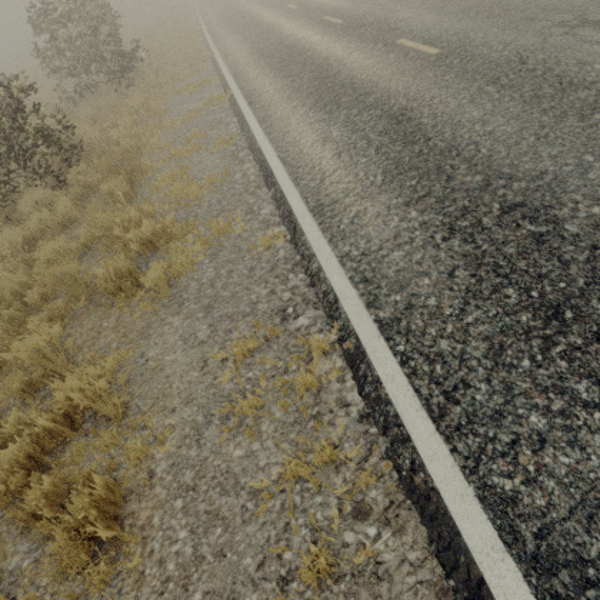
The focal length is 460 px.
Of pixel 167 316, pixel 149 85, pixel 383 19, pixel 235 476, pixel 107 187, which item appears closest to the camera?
pixel 235 476

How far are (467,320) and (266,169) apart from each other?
4.53 meters

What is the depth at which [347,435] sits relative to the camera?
3.37 metres

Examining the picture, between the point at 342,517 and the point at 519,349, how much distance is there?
160 cm

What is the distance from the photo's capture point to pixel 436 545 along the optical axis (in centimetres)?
265

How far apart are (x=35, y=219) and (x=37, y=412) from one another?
5.00 metres

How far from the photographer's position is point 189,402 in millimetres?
4197

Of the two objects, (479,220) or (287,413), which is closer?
(287,413)

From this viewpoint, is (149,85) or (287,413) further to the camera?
(149,85)

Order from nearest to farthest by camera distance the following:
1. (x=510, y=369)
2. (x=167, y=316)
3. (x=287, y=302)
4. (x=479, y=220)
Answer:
(x=510, y=369), (x=479, y=220), (x=287, y=302), (x=167, y=316)

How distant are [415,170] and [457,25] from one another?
5742 mm

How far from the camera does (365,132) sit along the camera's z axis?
6440 millimetres

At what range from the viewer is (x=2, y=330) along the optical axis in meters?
6.38

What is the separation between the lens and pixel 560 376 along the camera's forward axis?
2858 mm

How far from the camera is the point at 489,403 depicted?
9.67ft

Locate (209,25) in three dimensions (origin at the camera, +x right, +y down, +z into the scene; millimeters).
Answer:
(-4577, -13980, 22063)

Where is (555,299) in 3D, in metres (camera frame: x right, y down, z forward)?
(1.88, -0.01, 3.25)

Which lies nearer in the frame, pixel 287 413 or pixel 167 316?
pixel 287 413

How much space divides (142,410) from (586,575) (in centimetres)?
347

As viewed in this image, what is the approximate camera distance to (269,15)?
17692 millimetres

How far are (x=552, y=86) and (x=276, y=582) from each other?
6100mm

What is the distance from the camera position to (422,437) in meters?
3.00

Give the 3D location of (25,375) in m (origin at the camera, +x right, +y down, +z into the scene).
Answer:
(-2.76, 0.72, 5.00)
